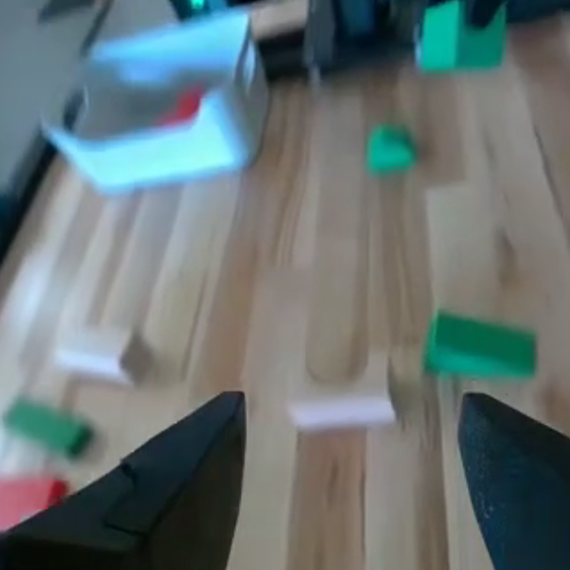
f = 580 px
1. Is the small green block at column 390, row 154's width under 50 millimeters?
[1] No [2] Yes
2
2. Estimate how far from the lens the small green block at column 390, row 154 is.
[1] 896 millimeters [2] 472 millimeters
2
3. What's the z-distance of the plain wooden block at column 327, row 406 from the camera?
[1] 641 millimeters [2] 176 millimeters [3] 336 millimeters [4] 92 millimeters
3
